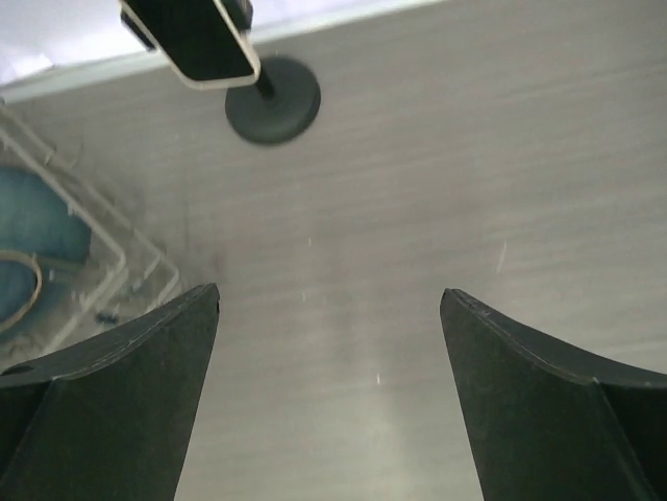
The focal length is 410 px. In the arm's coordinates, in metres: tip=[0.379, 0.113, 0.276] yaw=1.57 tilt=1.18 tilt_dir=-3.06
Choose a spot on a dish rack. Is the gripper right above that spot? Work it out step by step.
Dish rack: pixel (128, 277)
Where the gripper would land: (383, 347)
Gap right in the image ~ -0.278 m
Gap up in the image ~ 0.077 m
Image right, in the arm's axes = (cos(yaw), sin(yaw)) = (cos(1.57), sin(1.57)) = (0.001, 1.000)
Image up, in the arm's axes = (-sin(yaw), cos(yaw)) = (-1.000, 0.001)
Move = gap right * image right + gap up * image up = -0.278 * (0.001, 1.000) + 0.077 * (-1.000, 0.001) = (-0.077, -0.278) m
Target = tip + move = (0.379, 0.113) + (-0.077, -0.278) = (0.302, -0.165) m
Distance to move = sqrt((-0.077)**2 + (-0.278)**2) = 0.288 m
Lined up (within 0.02 m)? 0.288 >= 0.02, so no
